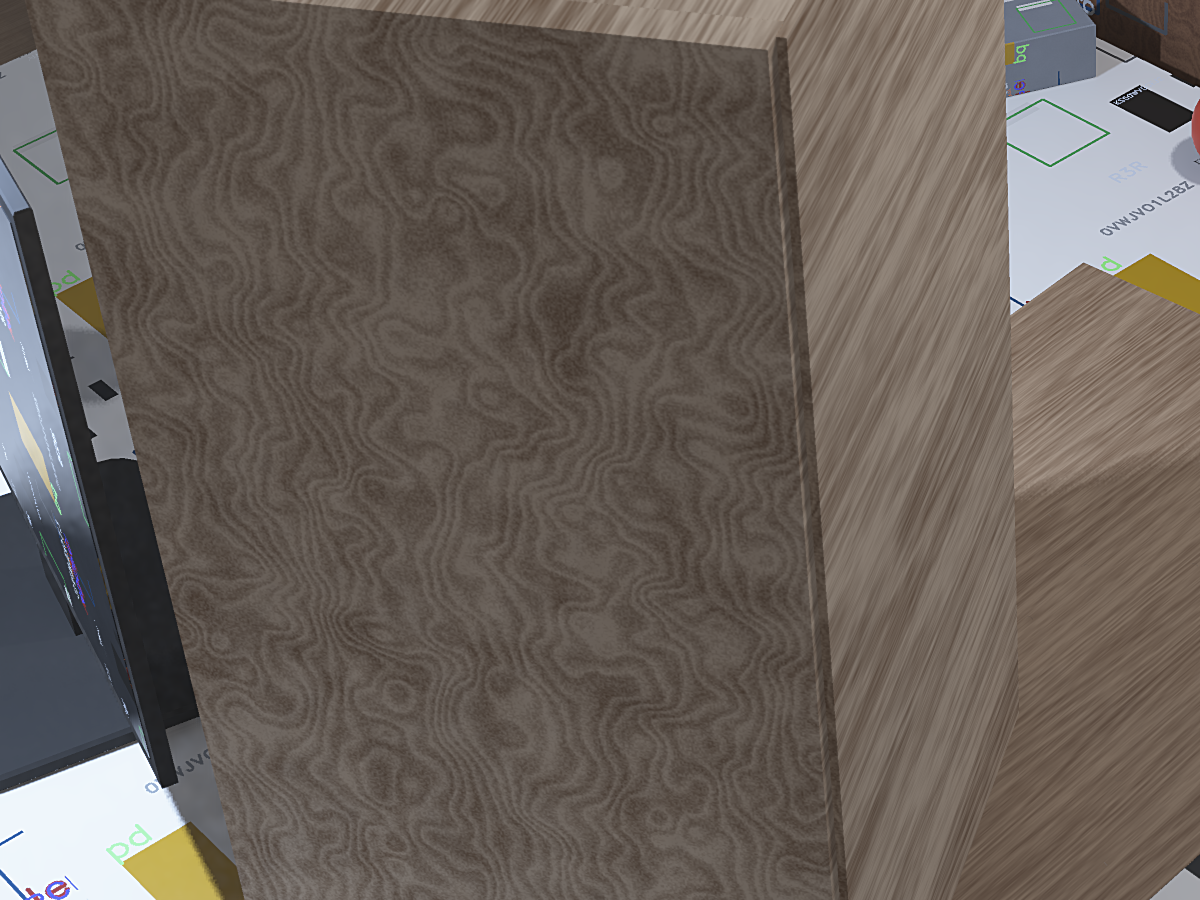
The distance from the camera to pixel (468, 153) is 104.1 centimeters.
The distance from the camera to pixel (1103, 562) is 158.5 centimeters.
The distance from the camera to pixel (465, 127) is 103.4 centimeters.
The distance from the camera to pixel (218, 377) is 114.8 centimeters.
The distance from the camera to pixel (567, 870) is 125.5 centimeters.
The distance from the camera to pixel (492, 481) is 113.3 centimeters.
